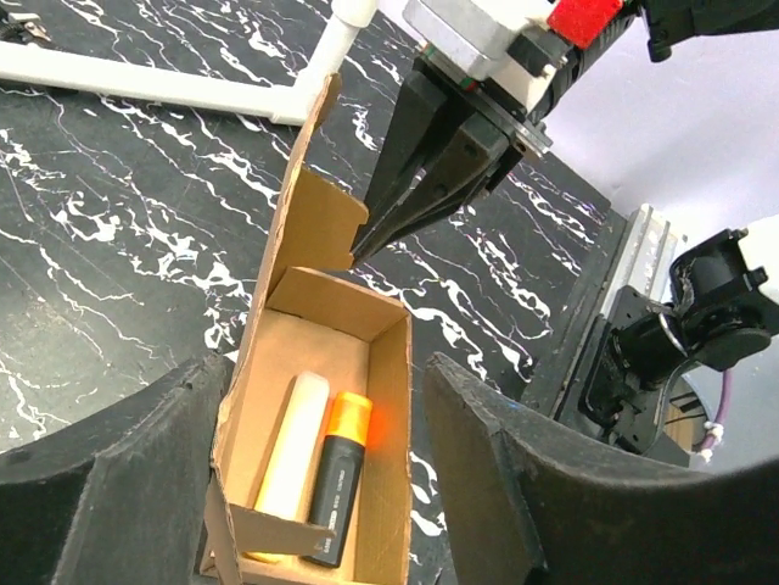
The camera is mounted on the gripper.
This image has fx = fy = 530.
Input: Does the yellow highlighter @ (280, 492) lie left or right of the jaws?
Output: That's left.
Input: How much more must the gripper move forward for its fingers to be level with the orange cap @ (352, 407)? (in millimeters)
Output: Around 84 millimeters to go.
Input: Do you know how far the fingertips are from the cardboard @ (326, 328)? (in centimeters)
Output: Estimated at 24.3 centimeters.
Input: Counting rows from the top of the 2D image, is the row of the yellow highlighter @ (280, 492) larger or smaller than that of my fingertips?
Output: The row number is larger for the yellow highlighter @ (280, 492).
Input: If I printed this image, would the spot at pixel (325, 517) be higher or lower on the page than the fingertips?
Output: The spot at pixel (325, 517) is lower in the image.
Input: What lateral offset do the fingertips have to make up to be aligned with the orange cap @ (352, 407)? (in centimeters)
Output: 1.7 centimeters to the right, more or less.
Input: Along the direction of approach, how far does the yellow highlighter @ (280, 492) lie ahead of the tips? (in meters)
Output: Roughly 0.024 meters.
